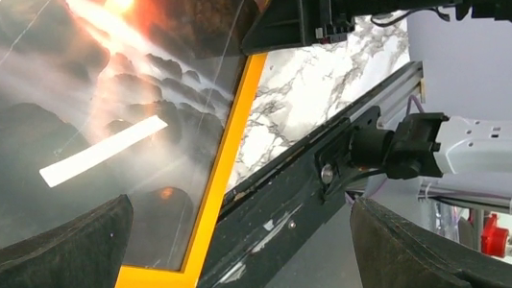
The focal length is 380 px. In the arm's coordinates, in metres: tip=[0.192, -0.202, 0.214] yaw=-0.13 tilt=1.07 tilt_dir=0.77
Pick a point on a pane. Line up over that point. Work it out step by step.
Pane: pixel (97, 60)
Going straight down, the gripper lands at: (58, 166)
Gap right in the picture ≈ 0.031 m
Gap up in the picture ≈ 0.080 m
Picture right, in the arm's axes = (cos(yaw), sin(yaw)) = (cos(-0.13), sin(-0.13)) = (0.992, -0.130)
Picture up, in the arm's axes = (-sin(yaw), cos(yaw)) = (0.130, 0.992)
Move = gap right * picture right + gap up * picture up = 0.031 * (0.992, -0.130) + 0.080 * (0.130, 0.992) = (0.041, 0.075) m
Target = tip + move = (0.192, -0.202) + (0.041, 0.075) = (0.233, -0.127) m
Distance to move = sqrt(0.041^2 + 0.075^2) = 0.085 m
Lined up before moving (within 0.02 m)? 0.085 >= 0.02, so no
